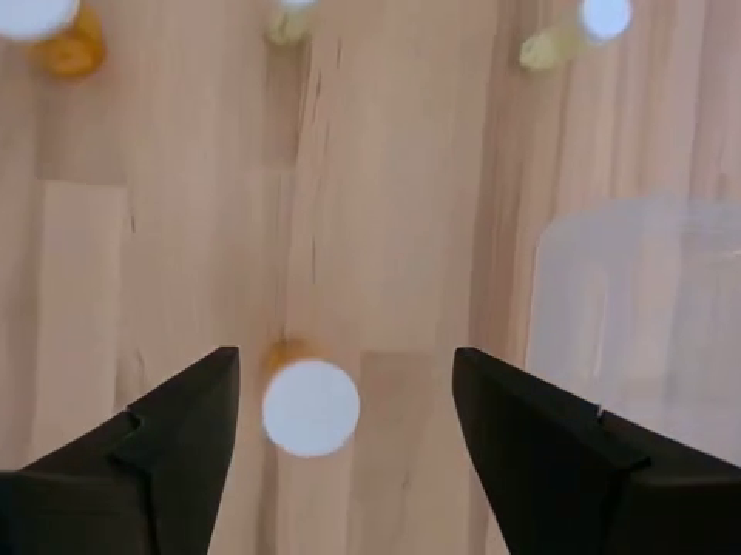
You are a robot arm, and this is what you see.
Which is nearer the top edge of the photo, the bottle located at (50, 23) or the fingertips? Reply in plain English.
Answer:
The bottle located at (50, 23) is closer to the top edge than the fingertips.
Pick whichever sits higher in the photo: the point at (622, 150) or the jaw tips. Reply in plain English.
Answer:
The point at (622, 150) is higher in the photo.
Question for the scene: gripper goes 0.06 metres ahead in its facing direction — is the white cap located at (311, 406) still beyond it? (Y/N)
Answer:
Y
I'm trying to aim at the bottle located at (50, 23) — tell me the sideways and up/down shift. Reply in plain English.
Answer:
Move the gripper 0.114 metres to the left and 0.083 metres up.
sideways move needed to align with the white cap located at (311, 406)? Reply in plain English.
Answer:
Should be 0.009 metres to the left.
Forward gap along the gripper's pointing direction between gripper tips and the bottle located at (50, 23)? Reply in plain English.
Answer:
Close to 0.128 metres.
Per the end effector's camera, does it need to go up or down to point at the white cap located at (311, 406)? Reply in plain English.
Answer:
Head down to aim at the white cap located at (311, 406).
